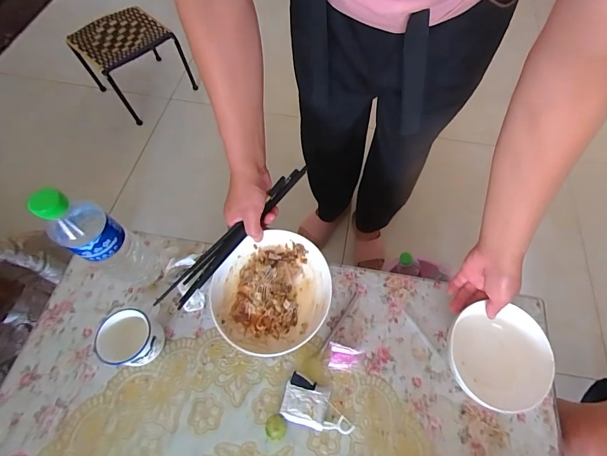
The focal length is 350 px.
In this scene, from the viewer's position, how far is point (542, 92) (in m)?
0.31

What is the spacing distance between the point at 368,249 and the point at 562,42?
0.92 metres

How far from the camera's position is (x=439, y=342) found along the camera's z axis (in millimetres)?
555

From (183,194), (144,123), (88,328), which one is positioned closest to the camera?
(88,328)

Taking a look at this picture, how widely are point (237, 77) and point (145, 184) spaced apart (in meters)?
1.06

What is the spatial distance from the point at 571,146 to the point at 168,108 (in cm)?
154.6

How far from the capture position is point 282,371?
1.815ft

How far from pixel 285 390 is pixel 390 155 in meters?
0.46

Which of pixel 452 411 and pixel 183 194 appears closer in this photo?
pixel 452 411

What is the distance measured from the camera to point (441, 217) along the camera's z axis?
3.256 ft

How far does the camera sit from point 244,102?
18.00 inches

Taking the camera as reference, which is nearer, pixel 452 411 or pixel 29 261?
pixel 452 411

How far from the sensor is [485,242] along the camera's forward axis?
1.478 feet

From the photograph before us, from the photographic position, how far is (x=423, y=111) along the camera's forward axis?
0.55 m

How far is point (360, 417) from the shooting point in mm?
517

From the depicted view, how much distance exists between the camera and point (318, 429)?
51.3cm

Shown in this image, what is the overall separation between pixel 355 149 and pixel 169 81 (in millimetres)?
1230

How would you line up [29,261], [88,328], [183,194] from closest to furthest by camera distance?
[88,328] → [29,261] → [183,194]

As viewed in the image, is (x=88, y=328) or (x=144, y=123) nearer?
(x=88, y=328)

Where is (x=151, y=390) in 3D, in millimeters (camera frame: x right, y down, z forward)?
(-216, 233, 556)

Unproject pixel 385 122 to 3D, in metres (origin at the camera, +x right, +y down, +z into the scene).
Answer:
(0.163, -0.209, 0.665)

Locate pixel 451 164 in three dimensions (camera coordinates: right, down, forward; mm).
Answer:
(432, -185, 971)

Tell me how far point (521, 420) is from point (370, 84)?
586 millimetres
